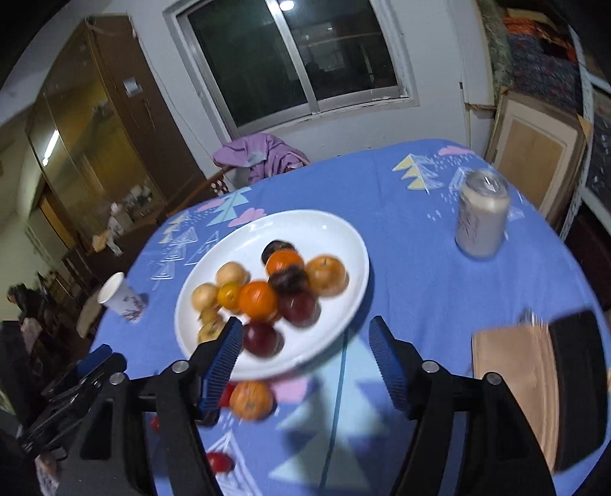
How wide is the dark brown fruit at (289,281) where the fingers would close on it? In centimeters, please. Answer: roughly 2.5 centimeters
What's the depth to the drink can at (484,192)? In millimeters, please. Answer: 180 millimeters from the camera.
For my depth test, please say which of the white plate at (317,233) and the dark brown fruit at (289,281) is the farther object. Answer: It's the white plate.
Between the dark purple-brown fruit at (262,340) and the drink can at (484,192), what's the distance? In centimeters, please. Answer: My estimate is 26.5 centimeters.
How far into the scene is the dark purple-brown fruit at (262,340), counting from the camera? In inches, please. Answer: Close to 8.2 inches.
